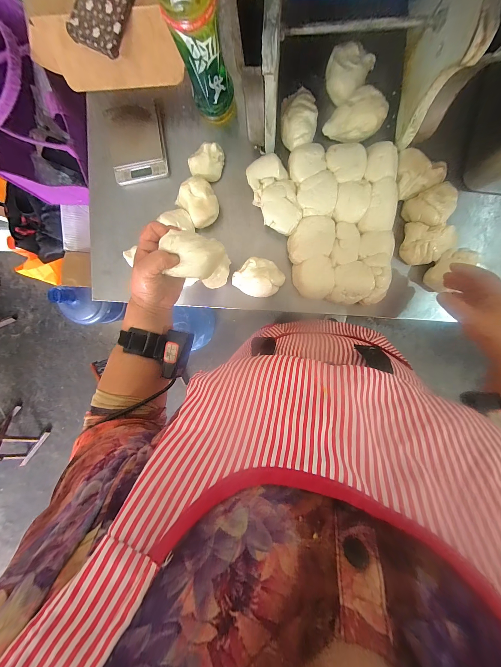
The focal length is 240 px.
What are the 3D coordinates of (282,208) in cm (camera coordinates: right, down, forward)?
(5.4, -21.0, 39.5)

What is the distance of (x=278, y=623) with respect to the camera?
11.0 centimetres

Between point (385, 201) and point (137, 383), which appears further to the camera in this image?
point (385, 201)

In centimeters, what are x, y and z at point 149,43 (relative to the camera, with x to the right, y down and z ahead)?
(-15.4, -44.1, 35.7)

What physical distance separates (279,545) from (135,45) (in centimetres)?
63.4

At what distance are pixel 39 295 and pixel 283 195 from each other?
1655 millimetres

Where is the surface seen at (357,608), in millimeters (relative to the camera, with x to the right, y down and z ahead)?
(50, 128, 109)

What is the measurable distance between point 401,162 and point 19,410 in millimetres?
2096

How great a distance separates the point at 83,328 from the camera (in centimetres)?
139.2

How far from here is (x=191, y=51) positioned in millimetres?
307

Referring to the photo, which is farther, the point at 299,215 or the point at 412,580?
the point at 299,215

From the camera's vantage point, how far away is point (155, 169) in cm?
44.1

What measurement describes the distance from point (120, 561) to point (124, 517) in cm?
1.9

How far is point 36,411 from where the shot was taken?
1.433m

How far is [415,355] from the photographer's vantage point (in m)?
1.185

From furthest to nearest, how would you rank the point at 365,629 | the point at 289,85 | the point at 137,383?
the point at 289,85 → the point at 137,383 → the point at 365,629

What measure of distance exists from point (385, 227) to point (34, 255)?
1.046 m

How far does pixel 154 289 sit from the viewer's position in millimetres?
313

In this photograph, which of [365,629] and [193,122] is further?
[193,122]

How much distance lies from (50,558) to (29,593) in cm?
1.4

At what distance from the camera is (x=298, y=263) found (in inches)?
16.07

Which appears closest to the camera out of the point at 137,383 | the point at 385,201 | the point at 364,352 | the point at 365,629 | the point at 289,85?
the point at 365,629

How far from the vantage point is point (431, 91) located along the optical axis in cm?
30.8
